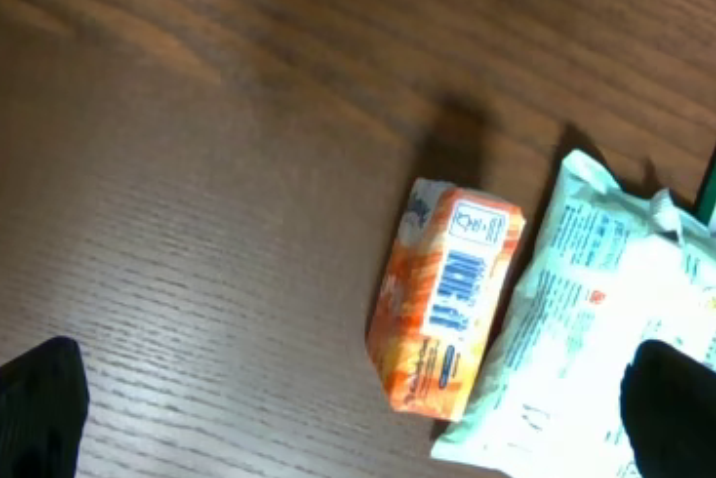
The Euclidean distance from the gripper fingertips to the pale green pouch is seven inches.
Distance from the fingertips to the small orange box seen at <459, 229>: four inches.
